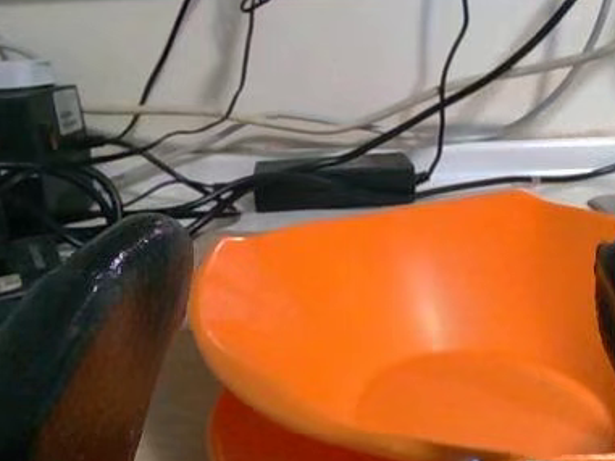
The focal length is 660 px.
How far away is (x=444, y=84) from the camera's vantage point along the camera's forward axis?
53.3 cm

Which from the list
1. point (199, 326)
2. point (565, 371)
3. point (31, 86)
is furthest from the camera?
point (31, 86)

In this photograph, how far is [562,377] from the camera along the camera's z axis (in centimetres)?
25.2

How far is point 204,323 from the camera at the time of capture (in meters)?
0.21

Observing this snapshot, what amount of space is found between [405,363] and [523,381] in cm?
4.8

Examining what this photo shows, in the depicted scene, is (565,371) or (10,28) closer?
(565,371)

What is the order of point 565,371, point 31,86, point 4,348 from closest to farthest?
point 4,348
point 565,371
point 31,86

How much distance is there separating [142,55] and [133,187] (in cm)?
11.7

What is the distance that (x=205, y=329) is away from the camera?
0.686 ft

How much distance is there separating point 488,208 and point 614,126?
1.109 feet

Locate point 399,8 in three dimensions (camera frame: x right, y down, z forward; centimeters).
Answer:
(7.8, -18.9, 54.7)

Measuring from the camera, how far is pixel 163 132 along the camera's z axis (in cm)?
58.9

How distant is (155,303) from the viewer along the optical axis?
9.0 centimetres

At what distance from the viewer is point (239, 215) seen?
533 mm

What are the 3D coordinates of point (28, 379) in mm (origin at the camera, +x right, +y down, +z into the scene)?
(-26, 14, 63)

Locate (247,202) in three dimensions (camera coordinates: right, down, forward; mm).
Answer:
(-50, -24, 544)

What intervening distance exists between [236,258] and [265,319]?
0.03m

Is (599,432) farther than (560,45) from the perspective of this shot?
No

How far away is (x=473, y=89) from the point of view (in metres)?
0.51

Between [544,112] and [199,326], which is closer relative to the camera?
[199,326]

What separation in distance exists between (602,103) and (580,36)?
0.210 ft

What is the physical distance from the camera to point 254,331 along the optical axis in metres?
0.24

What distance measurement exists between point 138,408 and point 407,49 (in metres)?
0.51
